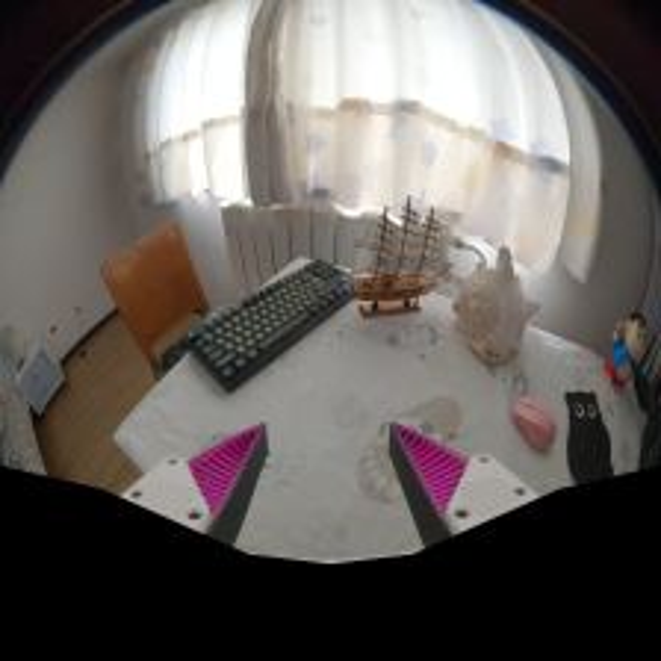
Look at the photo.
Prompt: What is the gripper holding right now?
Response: Nothing, it is empty.

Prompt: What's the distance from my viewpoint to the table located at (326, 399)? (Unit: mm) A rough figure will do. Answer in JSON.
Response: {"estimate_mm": 366}

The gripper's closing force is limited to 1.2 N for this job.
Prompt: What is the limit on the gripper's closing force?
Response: The closing force is limited to 1.2 N.

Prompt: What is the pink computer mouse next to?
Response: The pink mouse is next to a black object with two cartoon eyes.

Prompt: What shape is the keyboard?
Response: The keyboard is a long, flat rectangle.

